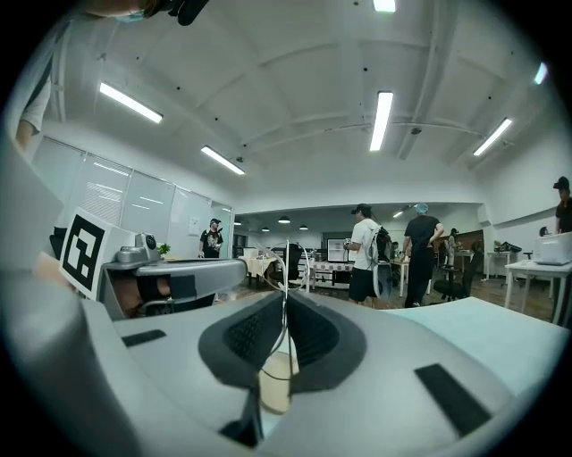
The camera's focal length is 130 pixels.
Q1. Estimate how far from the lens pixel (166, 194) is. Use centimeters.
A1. 244.0 cm

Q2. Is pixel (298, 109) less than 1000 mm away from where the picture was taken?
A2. no

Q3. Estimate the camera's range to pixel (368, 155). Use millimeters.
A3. 3049 mm

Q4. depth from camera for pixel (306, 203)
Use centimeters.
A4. 360.6 cm

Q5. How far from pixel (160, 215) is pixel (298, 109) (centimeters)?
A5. 364.0 cm

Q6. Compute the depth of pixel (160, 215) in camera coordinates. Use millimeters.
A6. 2314 mm

